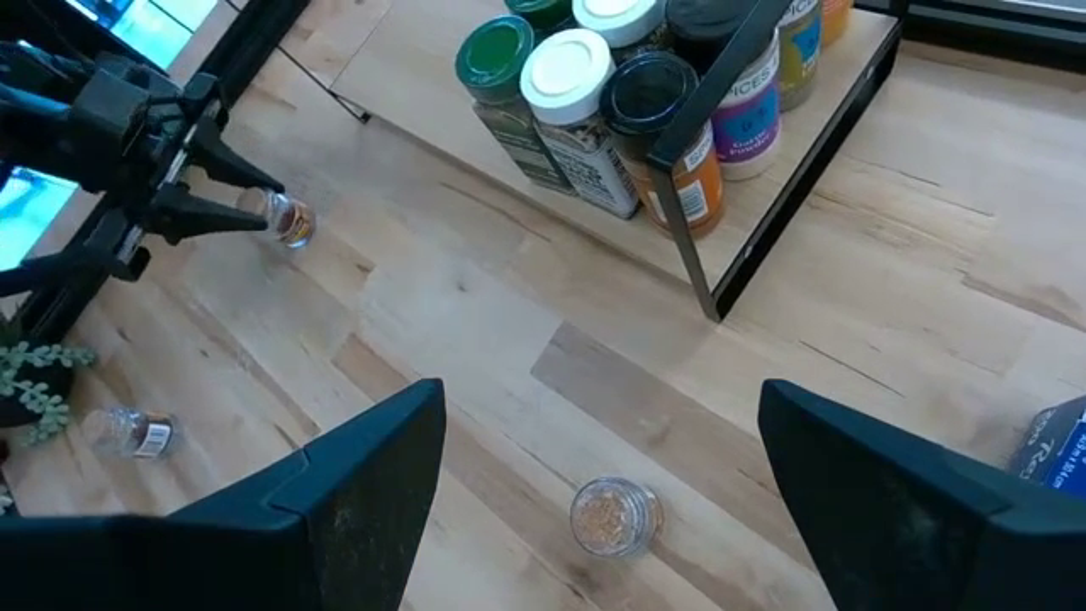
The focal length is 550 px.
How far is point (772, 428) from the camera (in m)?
0.10
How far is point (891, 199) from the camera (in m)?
0.33
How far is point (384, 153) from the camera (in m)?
0.51
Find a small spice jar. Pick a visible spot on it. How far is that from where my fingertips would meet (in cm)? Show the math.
Where the fingertips would meet: at (607, 402), depth ≈ 10.9 cm
Small spice jar: at (616, 511), depth ≈ 27.3 cm
Ahead = object depth - fingertip depth = 27.3 - 10.9 = 16.4 cm
Right of the fingertips ≈ 2.1 cm
Down from the fingertips ≈ 8.3 cm
Straight-line distance = √(ahead² + right² + down²) = √(16.4² + 2.1² + 8.3²) = 18.5 cm
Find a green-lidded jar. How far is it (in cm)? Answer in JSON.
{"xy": [496, 50], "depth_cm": 27.6}
